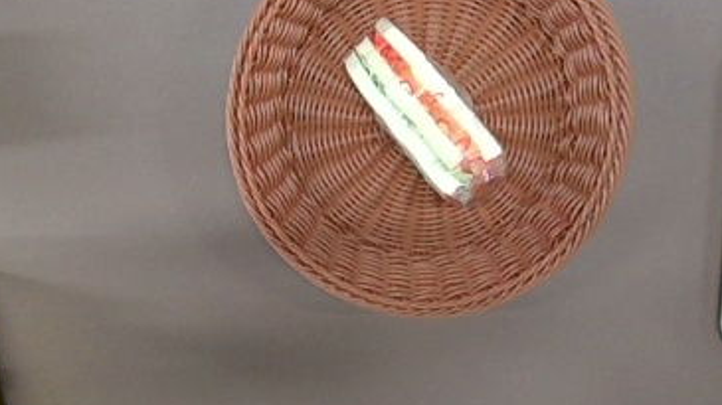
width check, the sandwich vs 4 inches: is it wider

No

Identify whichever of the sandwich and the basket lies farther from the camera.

The basket

